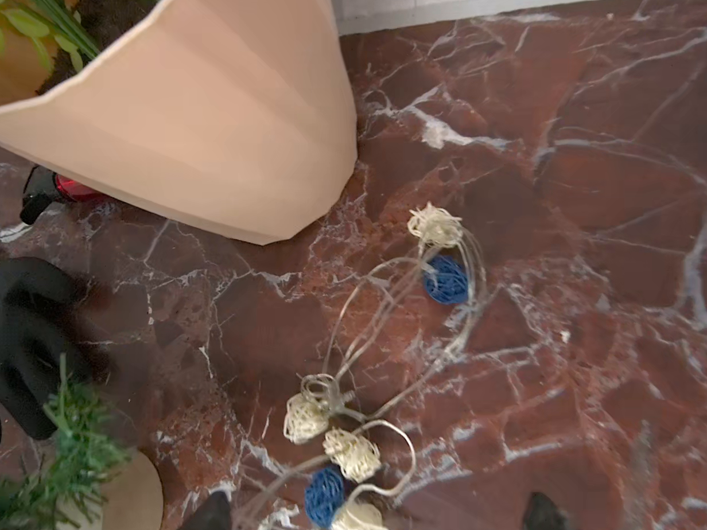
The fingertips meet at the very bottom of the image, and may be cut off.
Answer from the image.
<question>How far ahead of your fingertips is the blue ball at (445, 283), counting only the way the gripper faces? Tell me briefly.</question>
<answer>0.156 m from the fingertips.</answer>
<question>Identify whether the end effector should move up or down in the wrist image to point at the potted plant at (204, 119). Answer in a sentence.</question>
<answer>Shift up, then it points at the potted plant at (204, 119).</answer>
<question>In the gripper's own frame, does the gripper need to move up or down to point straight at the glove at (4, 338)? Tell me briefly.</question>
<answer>The gripper should go down.</answer>
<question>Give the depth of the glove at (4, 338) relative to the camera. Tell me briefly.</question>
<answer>Approximately 0.335 m.</answer>
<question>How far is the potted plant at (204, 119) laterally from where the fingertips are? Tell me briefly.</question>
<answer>I'd say 0.076 m left.</answer>
